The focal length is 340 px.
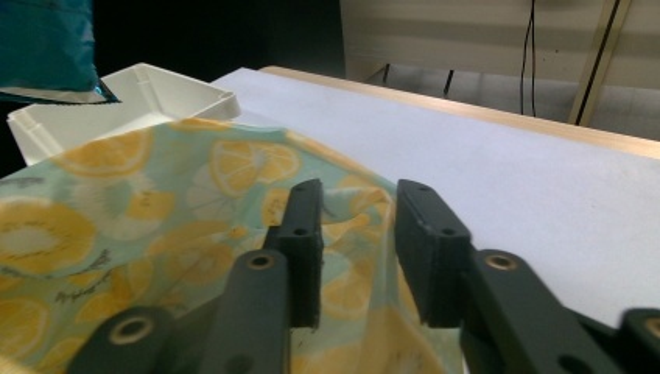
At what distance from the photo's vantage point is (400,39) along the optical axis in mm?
1559

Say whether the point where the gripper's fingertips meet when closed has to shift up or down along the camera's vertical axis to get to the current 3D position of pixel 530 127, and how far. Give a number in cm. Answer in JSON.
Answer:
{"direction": "up", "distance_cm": 7.5}

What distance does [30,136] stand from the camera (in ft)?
1.48

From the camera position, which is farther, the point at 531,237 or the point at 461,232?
the point at 531,237

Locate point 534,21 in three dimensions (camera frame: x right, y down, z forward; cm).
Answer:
(73.1, -58.9, 119.5)

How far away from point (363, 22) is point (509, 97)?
0.79m

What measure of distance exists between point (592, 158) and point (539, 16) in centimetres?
115.6

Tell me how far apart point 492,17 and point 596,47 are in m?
0.36

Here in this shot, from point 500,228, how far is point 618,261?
0.243 feet

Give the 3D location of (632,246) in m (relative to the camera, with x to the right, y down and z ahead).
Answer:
(0.210, 0.042, 0.233)

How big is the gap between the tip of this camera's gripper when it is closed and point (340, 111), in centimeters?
36.9

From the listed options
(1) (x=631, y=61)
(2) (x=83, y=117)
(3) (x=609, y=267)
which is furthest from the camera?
(1) (x=631, y=61)

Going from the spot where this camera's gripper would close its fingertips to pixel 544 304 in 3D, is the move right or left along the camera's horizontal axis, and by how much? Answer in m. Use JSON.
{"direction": "right", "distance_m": 0.027}

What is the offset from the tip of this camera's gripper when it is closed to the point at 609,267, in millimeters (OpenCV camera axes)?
(178, 48, 112)

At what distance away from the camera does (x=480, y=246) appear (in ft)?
0.84

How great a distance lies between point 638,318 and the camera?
0.181ft

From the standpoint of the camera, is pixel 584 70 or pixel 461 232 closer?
pixel 461 232

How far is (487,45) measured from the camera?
134.3 centimetres

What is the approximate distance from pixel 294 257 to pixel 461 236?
0.119 ft

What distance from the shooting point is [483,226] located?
0.27 m

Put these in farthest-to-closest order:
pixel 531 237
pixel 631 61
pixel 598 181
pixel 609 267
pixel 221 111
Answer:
pixel 631 61, pixel 221 111, pixel 598 181, pixel 531 237, pixel 609 267

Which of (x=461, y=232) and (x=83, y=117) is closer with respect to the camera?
(x=461, y=232)

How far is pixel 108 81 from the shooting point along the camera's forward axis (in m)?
0.52

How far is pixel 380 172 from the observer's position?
1.133ft

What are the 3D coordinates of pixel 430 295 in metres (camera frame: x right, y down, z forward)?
(0.023, 0.025, 0.076)

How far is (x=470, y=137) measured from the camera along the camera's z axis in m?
0.36

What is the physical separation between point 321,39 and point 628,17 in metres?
0.99
